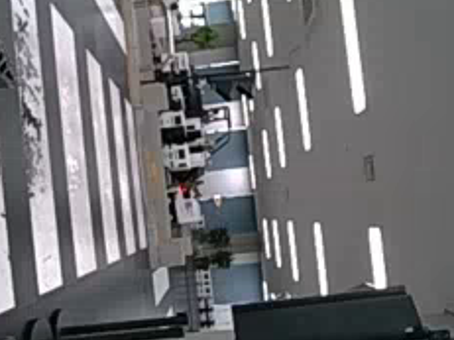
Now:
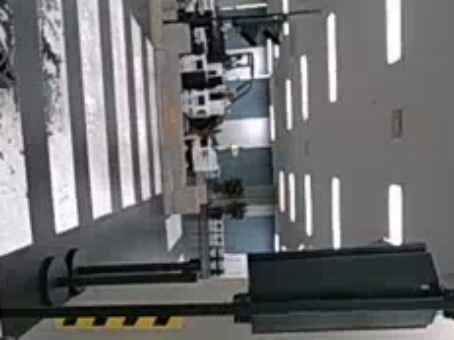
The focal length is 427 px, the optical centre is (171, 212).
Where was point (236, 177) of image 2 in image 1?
[221, 226]
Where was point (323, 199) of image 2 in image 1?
[306, 244]
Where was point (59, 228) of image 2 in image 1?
[43, 289]
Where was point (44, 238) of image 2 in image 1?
[26, 301]
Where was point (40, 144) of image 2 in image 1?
[21, 206]
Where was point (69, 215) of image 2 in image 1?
[53, 275]
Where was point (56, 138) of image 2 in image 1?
[37, 199]
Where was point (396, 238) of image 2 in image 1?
[379, 280]
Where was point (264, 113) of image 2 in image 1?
[243, 162]
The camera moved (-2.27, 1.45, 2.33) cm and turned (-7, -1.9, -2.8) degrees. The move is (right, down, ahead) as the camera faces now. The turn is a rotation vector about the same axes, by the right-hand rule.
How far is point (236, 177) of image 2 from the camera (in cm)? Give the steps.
Same point in image 1: (221, 226)
Lens distortion: small
Without the rotation = (221, 226) rotated by (7, 1.9, 2.8) degrees = (236, 176)
Shift in y = 176 − 177 = -1 px, too small to triangulate
Depth ≈ 1358.6 cm
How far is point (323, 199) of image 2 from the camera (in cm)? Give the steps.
Same point in image 1: (306, 244)
Lens distortion: small
Without the rotation = (306, 244) rotated by (7, 1.9, 2.8) degrees = (321, 199)
Shift in x = 321 − 323 = -2 px, too small to triangulate
Depth ≈ 713.8 cm
